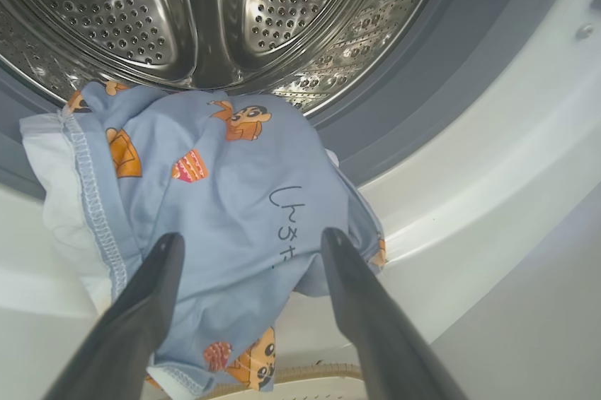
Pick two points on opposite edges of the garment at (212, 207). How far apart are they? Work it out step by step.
Real span ~ 14.2 cm
Opposite edges: (88, 293), (318, 135)
Span in the image = sqrt((318 - 88)**2 + (293 - 135)**2) = 279 px
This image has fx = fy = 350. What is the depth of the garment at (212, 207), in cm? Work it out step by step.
Depth = focal length * real span / span in the image = 350 * 14.2 / 279 = 17.8 cm
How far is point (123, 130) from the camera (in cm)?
18.3
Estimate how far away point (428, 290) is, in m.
0.309
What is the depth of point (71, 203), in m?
0.155
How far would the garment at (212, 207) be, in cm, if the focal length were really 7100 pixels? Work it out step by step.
Depth = focal length * real span / span in the image = 7100 * 14.2 / 279 = 361.4 cm
